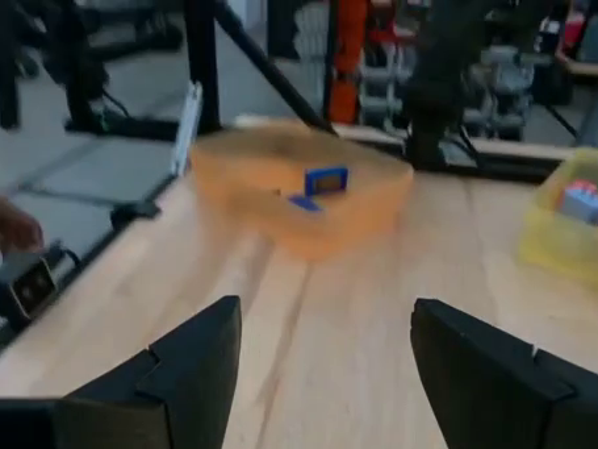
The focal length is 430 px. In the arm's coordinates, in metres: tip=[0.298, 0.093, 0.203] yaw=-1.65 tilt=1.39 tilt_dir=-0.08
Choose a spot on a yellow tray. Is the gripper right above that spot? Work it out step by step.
Yellow tray: pixel (556, 244)
Where the gripper would land: below the image
Offset right in the image ≈ 0.284 m
Offset up in the image ≈ 0.301 m
Image right, in the arm's axes = (cos(yaw), sin(yaw)) = (cos(-1.65), sin(-1.65)) = (-0.079, -0.997)
Image up, in the arm's axes = (-sin(yaw), cos(yaw)) = (0.997, -0.079)
Move = offset right × image right + offset up × image up = 0.284 × (-0.079, -0.997) + 0.301 × (0.997, -0.079) = (0.278, -0.307) m
Target = tip + move = (0.298, 0.093) + (0.278, -0.307) = (0.576, -0.214) m
Distance to move = √(0.278² + (-0.307)²) = 0.414 m
Lined up (within 0.02 m)? 0.414 ≥ 0.02, so no
